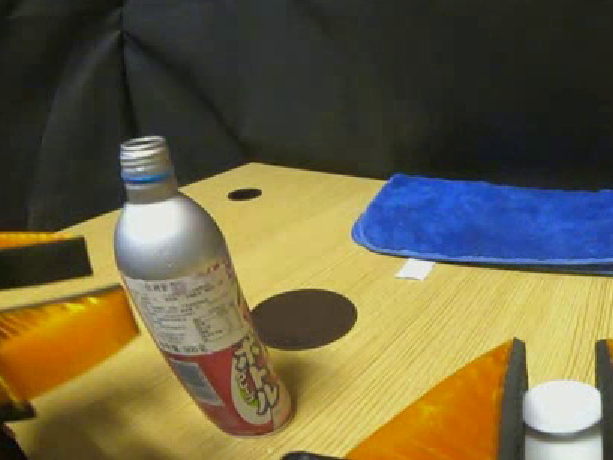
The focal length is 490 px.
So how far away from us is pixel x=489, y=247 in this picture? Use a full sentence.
Pixel x=489, y=247 lies at roughly 44.7 cm from the camera.
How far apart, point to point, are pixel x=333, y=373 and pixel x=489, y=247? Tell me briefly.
Straight-line distance, pixel x=333, y=373 to pixel x=489, y=247: 21.8 cm.
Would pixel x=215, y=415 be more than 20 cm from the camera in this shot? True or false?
True.
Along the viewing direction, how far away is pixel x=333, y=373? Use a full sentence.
From the viewpoint of this photo, pixel x=333, y=373 is 34.7 cm away.
